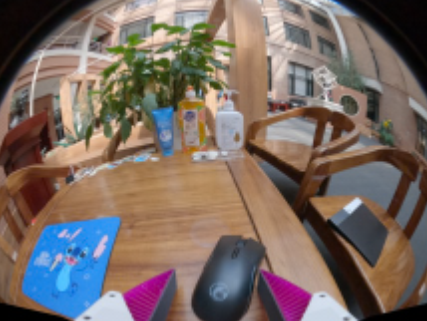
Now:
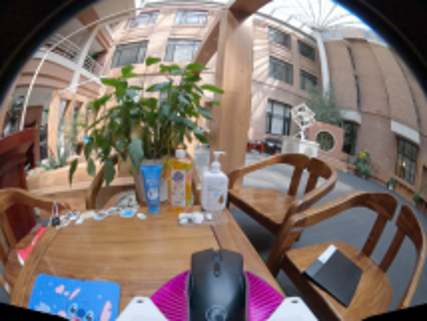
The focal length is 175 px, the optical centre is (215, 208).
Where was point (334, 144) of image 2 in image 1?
[358, 109]
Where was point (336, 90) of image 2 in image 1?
[355, 58]
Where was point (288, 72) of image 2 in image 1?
[305, 37]
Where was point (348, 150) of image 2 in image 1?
[372, 117]
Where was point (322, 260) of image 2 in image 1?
[347, 210]
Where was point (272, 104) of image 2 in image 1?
[293, 66]
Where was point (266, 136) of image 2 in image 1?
[290, 97]
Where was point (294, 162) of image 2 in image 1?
[317, 116]
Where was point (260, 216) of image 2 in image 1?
[283, 164]
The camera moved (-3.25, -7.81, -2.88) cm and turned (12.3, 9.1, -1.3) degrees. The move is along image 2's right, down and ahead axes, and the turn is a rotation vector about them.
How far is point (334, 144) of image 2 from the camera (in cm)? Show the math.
In image 1: (358, 109)
Lens distortion: too large to triangulate
Depth by eye ≈ 541.9 cm
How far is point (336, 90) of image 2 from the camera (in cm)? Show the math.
In image 1: (355, 58)
Lens distortion: too large to triangulate
Depth by eye ≈ 494.8 cm
